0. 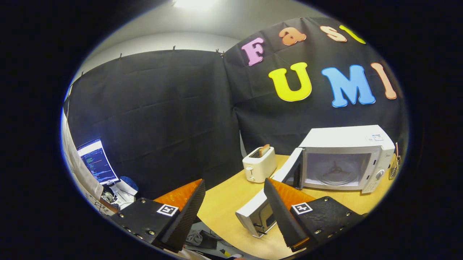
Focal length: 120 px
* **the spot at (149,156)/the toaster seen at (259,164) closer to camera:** the toaster seen at (259,164)
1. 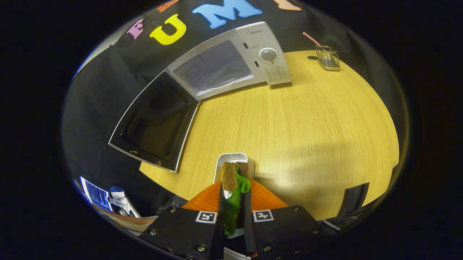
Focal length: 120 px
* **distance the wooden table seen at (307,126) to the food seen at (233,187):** 8.7 inches
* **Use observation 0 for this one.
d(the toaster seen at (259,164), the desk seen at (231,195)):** 9.4 inches
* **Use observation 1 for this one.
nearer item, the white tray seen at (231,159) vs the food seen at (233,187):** the food
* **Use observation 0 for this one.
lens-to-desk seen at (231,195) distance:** 21.6 inches
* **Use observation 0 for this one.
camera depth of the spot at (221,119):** 41.4 inches
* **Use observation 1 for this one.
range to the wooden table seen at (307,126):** 9.1 inches
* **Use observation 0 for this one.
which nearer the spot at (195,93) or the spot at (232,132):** the spot at (195,93)
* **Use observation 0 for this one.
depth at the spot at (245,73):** 38.5 inches
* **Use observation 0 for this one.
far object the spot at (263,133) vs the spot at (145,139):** the spot at (263,133)
